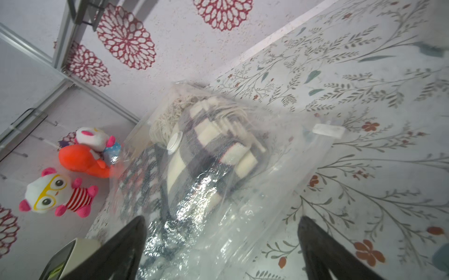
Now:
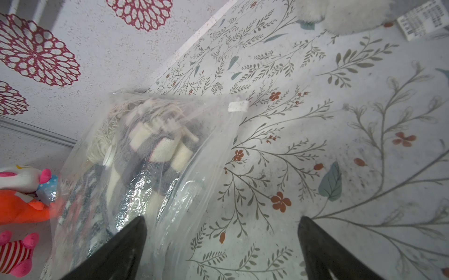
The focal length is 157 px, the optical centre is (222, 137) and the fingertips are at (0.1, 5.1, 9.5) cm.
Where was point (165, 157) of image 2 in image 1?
[235, 161]
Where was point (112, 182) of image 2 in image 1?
[177, 169]
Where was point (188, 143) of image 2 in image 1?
[256, 152]
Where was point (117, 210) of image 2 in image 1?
[180, 197]
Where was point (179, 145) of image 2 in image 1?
[247, 152]
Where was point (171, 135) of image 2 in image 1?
[243, 141]
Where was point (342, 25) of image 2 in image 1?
out of view
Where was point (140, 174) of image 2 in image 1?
[209, 171]
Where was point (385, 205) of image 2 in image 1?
out of view
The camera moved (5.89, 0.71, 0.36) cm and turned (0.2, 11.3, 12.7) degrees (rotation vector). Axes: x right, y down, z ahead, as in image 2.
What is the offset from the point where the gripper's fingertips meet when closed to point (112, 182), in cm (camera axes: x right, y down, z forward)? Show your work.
Match in image 1: (177, 169)
Lens distortion: small
Without the rotation = (177, 169) rotated by (-0.2, -11.3, -12.7) degrees = (150, 185)
Disparity in x = 150 − 112 = 38 px
Pixels from centre = 150 − 222 = -72 px
Depth = (focal length × move right − pixels from centre × move ahead) ÷ disparity = (157 × 5.89 − (-72) × 0.36) ÷ 38 = (924.73 − (-25.92)) ÷ 38 = 950.65 ÷ 38 = 25.0 cm
Right of the camera ≈ -17.5 cm
Down from the camera ≈ 6.7 cm
Offset = (right, down, depth) − fingertips = (-17.5, 6.7, 25.0) − (0.1, 5.1, 9.5) = (-17.6, 1.6, 15.5) cm
Is that point where the fingertips would close? no
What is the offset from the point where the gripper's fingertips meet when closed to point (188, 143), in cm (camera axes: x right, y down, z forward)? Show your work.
Match in image 1: (256, 152)
Lens distortion: small
Without the rotation = (256, 152) rotated by (-0.2, -11.3, -12.7) degrees = (227, 148)
Disparity in x = 227 − 188 = 39 px
Pixels from centre = 227 − 222 = 5 px
Depth = (focal length × move right − pixels from centre × move ahead) ÷ disparity = (157 × 5.89 − 5 × 0.36) ÷ 39 = (924.73 − 1.8) ÷ 39 = 922.93 ÷ 39 = 23.7 cm
Right of the camera ≈ -5.0 cm
Down from the camera ≈ 0.8 cm
Offset = (right, down, depth) − fingertips = (-5.0, 0.8, 23.7) − (0.1, 5.1, 9.5) = (-5.1, -4.3, 14.2) cm
Is that point where the fingertips would close? no
